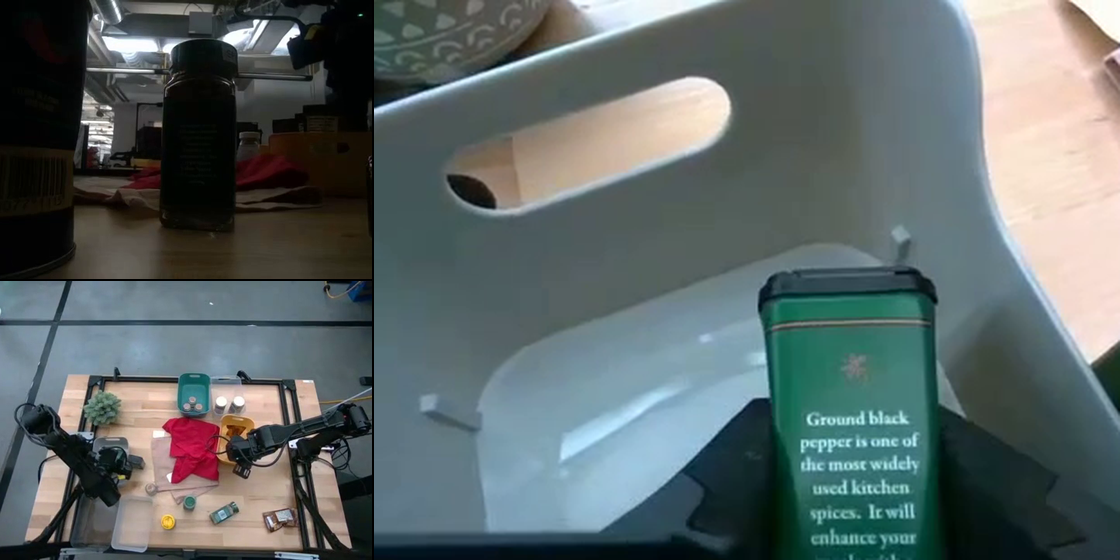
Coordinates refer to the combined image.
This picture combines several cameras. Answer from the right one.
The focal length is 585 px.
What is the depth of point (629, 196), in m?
0.140
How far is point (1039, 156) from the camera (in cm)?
18.4
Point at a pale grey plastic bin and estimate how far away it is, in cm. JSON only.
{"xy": [410, 270], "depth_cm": 13.4}
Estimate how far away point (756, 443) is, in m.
0.085
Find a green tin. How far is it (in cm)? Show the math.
Pixel: (852, 463)
Edge pixels: (776, 463), (936, 456)
Size in pixels = √((936 - 776)² + (463 - 456)²) = 160 px
Real size ≈ 2.3 cm
Distance from the camera = focal length × real size / size in pixels = 585 × 2.3 / 160 = 8.4 cm
